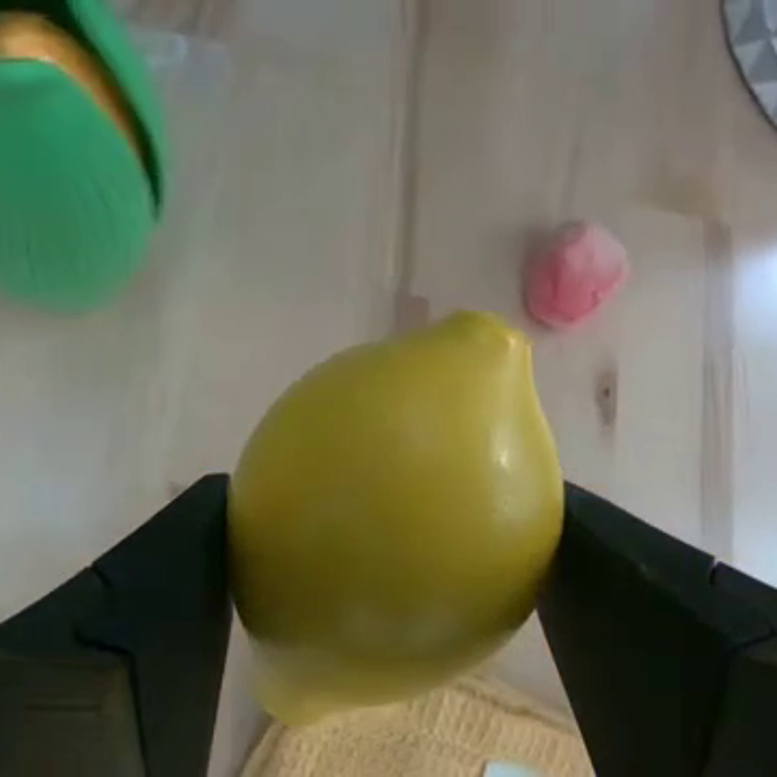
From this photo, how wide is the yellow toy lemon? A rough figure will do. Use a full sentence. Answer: The real width of the yellow toy lemon is roughly 4 cm.
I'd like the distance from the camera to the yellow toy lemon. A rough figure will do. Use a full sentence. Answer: Seen from the camera, the yellow toy lemon lies at a depth of 8 cm.
